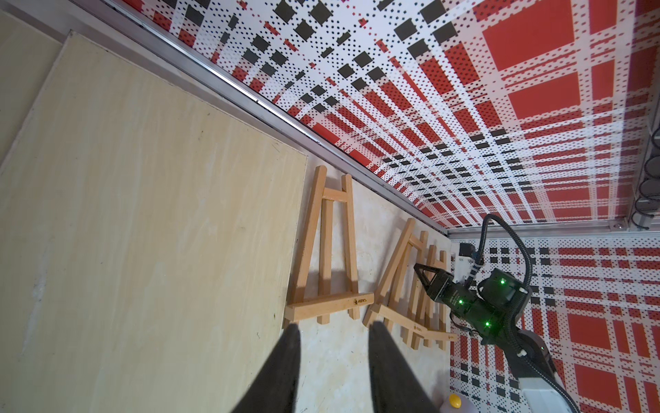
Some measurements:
Prompt: How far sideways must you move the gripper to be aligned with the pale wooden board at 150,197? (Unit: cm) Round it.
Response: left 21 centimeters

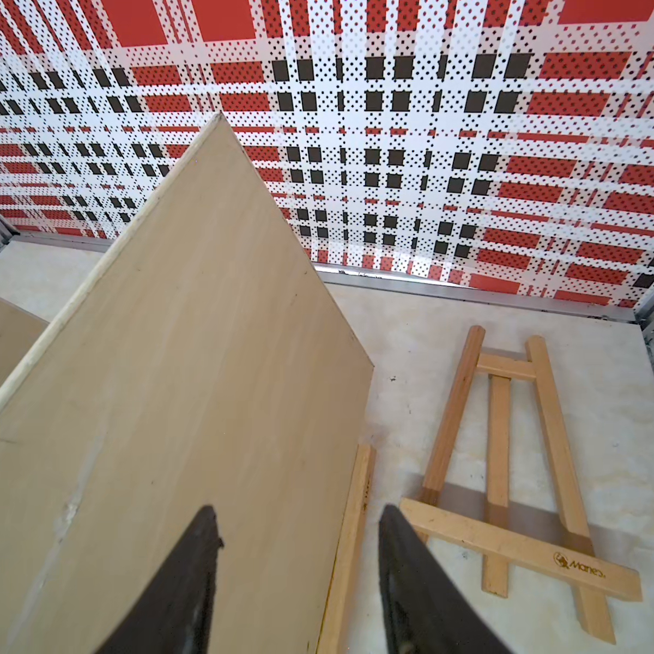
Prompt: How far sideways must you move the gripper to be aligned with the pale board at 185,393? (Unit: cm) Round it.
Response: left 6 centimeters

